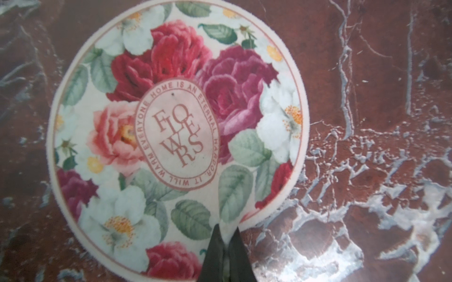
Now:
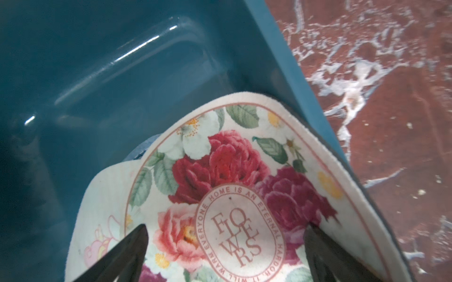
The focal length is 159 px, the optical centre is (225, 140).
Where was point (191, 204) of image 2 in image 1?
moved
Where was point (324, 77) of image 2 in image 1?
[384, 203]
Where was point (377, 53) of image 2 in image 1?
[450, 174]
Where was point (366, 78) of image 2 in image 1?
[438, 208]
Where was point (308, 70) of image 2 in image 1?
[363, 191]
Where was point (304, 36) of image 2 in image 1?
[356, 145]
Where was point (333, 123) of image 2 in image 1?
[399, 269]
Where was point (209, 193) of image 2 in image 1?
moved
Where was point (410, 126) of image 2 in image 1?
out of view
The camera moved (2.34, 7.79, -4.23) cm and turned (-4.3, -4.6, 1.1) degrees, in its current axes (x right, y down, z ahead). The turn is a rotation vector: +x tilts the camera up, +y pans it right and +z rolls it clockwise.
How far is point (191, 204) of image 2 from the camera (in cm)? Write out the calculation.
Match in image 1: it moved, so can't triangulate
Depth ≈ 10.6 cm
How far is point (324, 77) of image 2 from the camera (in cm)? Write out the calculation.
Match in image 1: (384, 203)
Lens distortion: small, but non-square pixels can throw off triangulation
Depth ≈ 13.5 cm
